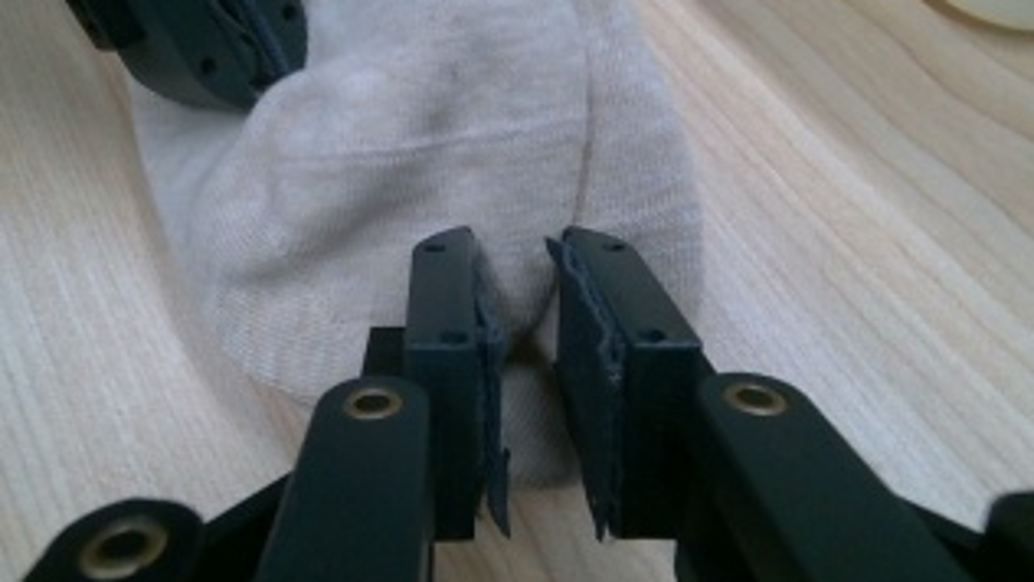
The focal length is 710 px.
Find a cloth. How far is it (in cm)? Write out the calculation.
Location: (476, 112)
Edges: (203, 316), (665, 91)
Apparent size = √((665 - 203)² + (316 - 91)²) = 514 px
Real size ≈ 7.1 cm
Depth = focal length · real size / apparent size = 710 · 7.1 / 514 = 9.8 cm
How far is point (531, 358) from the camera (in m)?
0.096
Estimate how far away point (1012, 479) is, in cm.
11.1
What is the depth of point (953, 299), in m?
0.124
